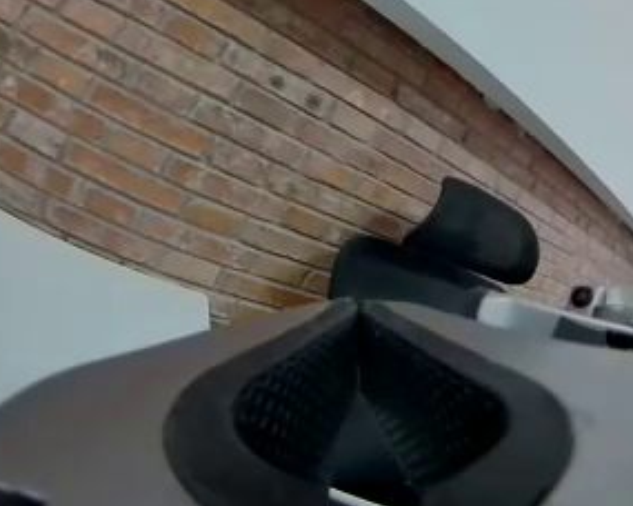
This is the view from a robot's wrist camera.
Hey, which is nearer the camera, the spot at pixel column 172, row 311 or the spot at pixel column 505, row 118? Answer in a sentence.
=> Of the spot at pixel column 172, row 311 and the spot at pixel column 505, row 118, the shallower in depth is the spot at pixel column 172, row 311.
The spot at pixel column 394, row 67 is how far from the camera, in mm? Answer in a sentence.
=> The spot at pixel column 394, row 67 is at a depth of 646 mm.
Work out how far the spot at pixel column 505, row 118 is from the spot at pixel column 596, row 61. Use mm. Answer in a sentence.
=> The spot at pixel column 505, row 118 and the spot at pixel column 596, row 61 are 372 mm apart.
